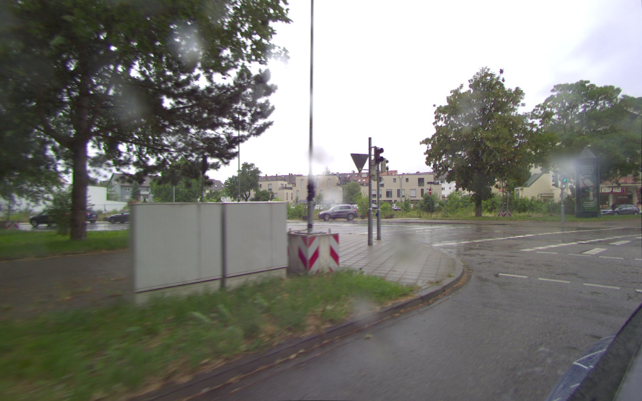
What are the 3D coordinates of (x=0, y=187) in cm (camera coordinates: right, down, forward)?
(-1543, -44, 1622)

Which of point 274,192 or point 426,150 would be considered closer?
point 274,192

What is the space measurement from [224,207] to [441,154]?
2840 centimetres

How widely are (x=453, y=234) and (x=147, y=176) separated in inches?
533

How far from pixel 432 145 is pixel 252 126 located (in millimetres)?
23897

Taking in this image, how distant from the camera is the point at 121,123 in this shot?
474 inches

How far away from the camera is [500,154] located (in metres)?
25.3

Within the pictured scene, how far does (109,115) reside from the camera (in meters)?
13.3

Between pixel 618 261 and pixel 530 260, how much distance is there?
189cm

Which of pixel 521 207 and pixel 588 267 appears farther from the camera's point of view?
pixel 521 207

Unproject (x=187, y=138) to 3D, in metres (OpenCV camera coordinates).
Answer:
(-4.25, -1.82, 10.88)

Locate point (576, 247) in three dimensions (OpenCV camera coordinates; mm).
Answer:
(7878, 1471, 10075)

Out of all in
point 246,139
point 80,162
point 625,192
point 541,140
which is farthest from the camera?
point 625,192

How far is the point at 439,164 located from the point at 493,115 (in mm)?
5958

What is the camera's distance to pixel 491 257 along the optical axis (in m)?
8.47

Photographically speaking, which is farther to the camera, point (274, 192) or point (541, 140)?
point (541, 140)

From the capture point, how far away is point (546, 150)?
92.2ft

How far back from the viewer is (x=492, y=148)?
27.1 metres

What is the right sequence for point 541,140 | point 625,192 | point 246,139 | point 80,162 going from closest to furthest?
point 80,162
point 246,139
point 541,140
point 625,192

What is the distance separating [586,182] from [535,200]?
25606mm

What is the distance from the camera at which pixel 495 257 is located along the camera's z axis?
8.40 m

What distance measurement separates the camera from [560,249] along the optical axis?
9586mm

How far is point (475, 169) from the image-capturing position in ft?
94.8
